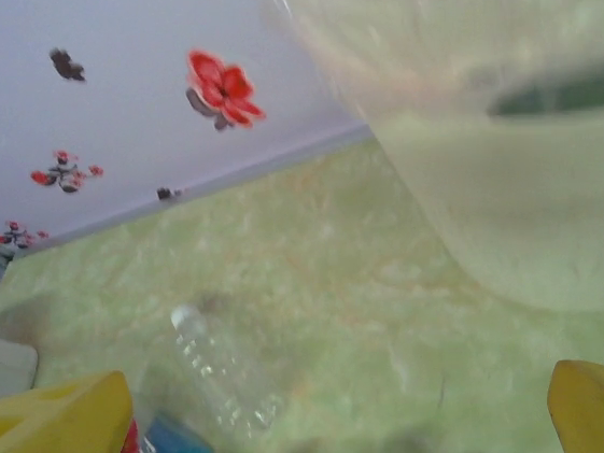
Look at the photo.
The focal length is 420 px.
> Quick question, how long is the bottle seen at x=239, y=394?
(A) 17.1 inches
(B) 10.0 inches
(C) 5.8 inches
C
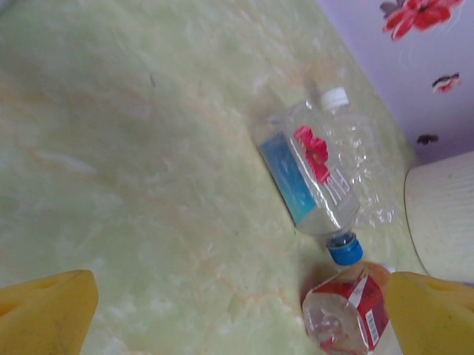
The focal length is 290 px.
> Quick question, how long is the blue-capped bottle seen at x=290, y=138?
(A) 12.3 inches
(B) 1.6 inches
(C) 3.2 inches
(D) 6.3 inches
D
